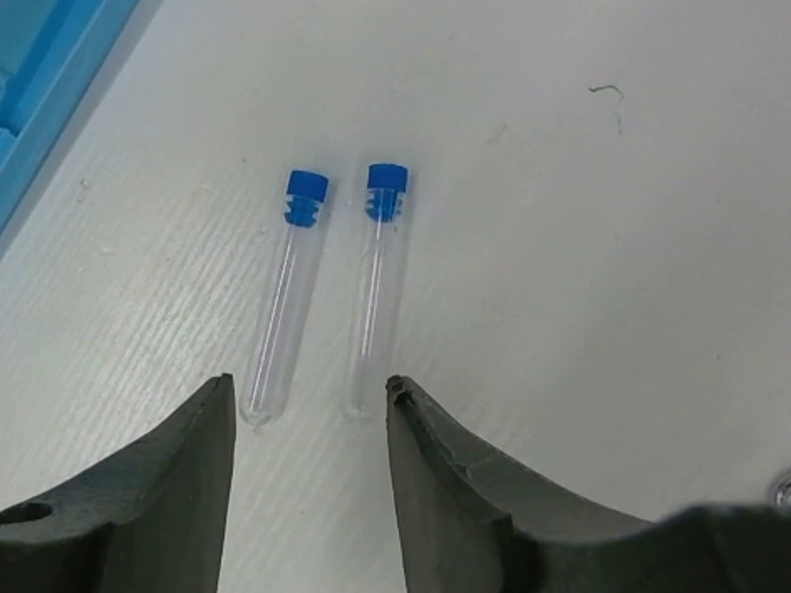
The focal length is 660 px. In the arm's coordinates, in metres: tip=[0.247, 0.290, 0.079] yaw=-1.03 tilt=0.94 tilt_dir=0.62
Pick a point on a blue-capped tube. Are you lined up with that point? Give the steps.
Blue-capped tube: at (287, 300)
Going straight down, the gripper lands at: (334, 375)
Error right in the image ≈ -0.016 m
Error up in the image ≈ 0.025 m
Image right, in the arm's axes = (cos(yaw), sin(yaw)) = (cos(-1.03), sin(-1.03)) = (0.515, -0.857)
Image up, in the arm's axes = (-sin(yaw), cos(yaw)) = (0.857, 0.515)
Move = error right × image right + error up × image up = -0.016 × (0.515, -0.857) + 0.025 × (0.857, 0.515) = (0.013, 0.027) m
Target = tip + move = (0.247, 0.290) + (0.013, 0.027) = (0.260, 0.317) m
Distance to move = √(0.013² + 0.027²) = 0.030 m
Lined up (within 0.02 m)? 0.030 ≥ 0.02, so no
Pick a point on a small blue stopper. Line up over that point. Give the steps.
Small blue stopper: at (309, 188)
Going straight down, the gripper lands at: (334, 375)
Error right in the image ≈ -0.007 m
Error up in the image ≈ 0.060 m
Image right, in the arm's axes = (cos(yaw), sin(yaw)) = (cos(-1.03), sin(-1.03)) = (0.515, -0.857)
Image up, in the arm's axes = (-sin(yaw), cos(yaw)) = (0.857, 0.515)
Move = error right × image right + error up × image up = -0.007 × (0.515, -0.857) + 0.060 × (0.857, 0.515) = (0.048, 0.037) m
Target = tip + move = (0.247, 0.290) + (0.048, 0.037) = (0.295, 0.327) m
Distance to move = √(0.048² + 0.037²) = 0.061 m
Lined up already (within 0.02 m)? 0.061 ≥ 0.02, so no
